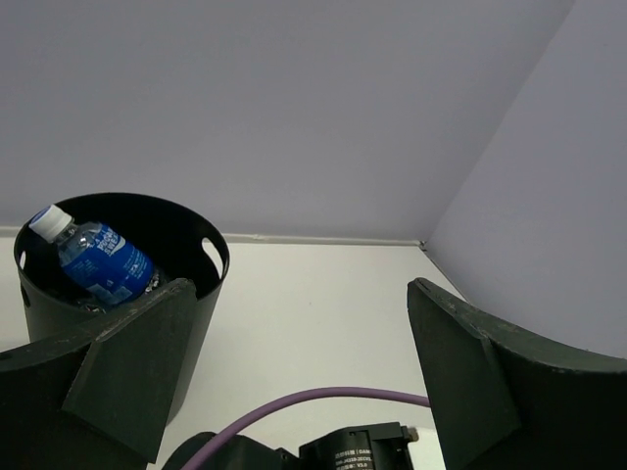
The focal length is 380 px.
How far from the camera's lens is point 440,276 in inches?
41.00

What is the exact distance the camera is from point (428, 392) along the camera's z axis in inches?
4.84

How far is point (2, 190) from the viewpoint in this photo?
2.129 ft

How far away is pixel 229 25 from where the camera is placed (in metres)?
0.620

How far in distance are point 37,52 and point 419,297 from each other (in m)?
0.672

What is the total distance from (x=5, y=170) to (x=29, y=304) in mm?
450

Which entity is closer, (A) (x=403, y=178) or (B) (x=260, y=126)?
(B) (x=260, y=126)

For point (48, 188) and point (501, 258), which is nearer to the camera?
point (48, 188)

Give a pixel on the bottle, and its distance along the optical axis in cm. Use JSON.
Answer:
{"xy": [98, 262], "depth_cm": 37.1}

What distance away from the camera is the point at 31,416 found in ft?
0.213

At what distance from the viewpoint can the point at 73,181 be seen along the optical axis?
68.4 cm

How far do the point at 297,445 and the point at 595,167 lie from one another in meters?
0.791

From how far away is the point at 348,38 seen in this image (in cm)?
70.5

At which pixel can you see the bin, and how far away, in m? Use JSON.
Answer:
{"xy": [171, 230], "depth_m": 0.475}

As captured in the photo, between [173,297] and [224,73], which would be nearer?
[173,297]

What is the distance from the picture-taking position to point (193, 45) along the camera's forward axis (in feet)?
2.027

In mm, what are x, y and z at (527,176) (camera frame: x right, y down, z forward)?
(509, -154, 916)

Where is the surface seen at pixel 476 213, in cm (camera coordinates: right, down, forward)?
(43.5, -7.2, 103.6)

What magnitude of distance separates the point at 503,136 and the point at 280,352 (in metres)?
0.779
